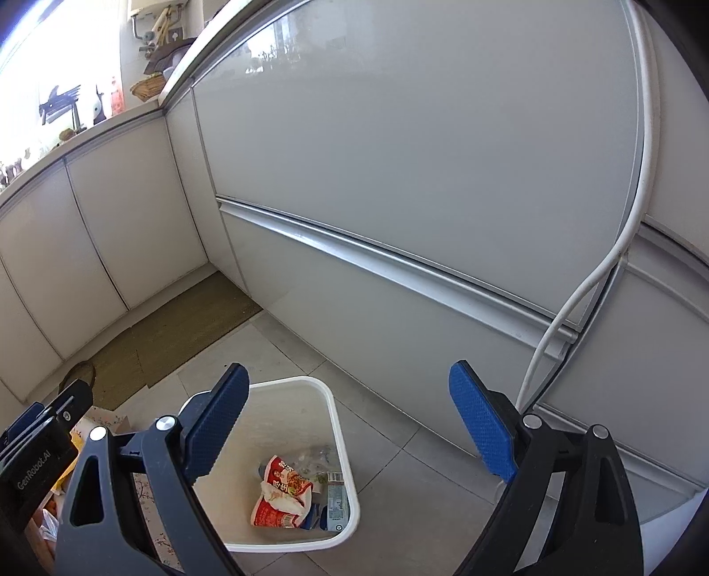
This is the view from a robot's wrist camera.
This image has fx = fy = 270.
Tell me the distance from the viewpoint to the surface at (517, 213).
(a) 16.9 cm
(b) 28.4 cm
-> (a)
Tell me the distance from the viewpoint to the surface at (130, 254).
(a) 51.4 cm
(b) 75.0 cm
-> (b)
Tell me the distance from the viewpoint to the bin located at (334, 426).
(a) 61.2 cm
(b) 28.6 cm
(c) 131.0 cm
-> (b)
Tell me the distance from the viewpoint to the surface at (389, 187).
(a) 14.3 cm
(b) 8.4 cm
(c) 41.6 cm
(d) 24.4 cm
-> (d)
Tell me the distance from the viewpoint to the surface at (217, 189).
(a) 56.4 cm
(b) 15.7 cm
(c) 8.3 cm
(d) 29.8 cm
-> (a)
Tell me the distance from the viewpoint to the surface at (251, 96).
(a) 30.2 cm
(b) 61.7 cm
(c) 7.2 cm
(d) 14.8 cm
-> (a)
